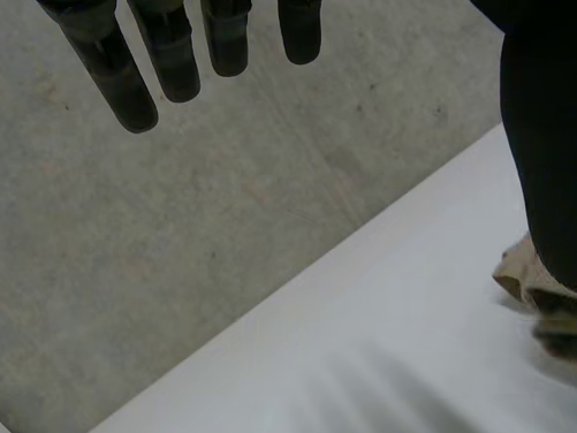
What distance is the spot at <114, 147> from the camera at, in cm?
Approx. 63 cm.
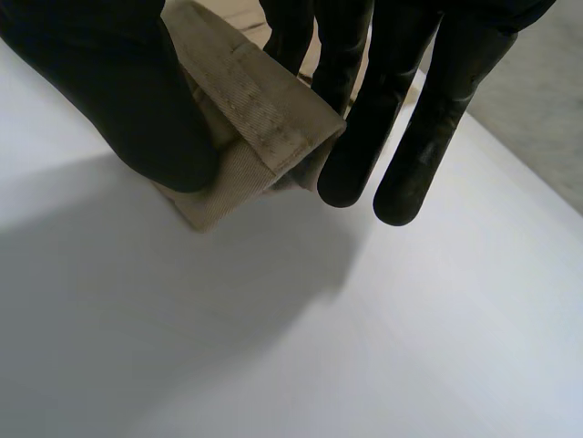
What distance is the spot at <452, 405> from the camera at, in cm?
Approx. 27 cm.
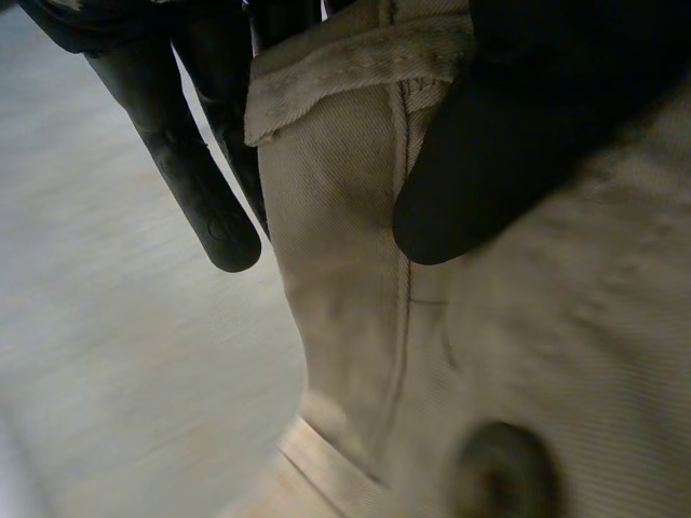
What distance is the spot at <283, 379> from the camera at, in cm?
Approx. 59 cm.
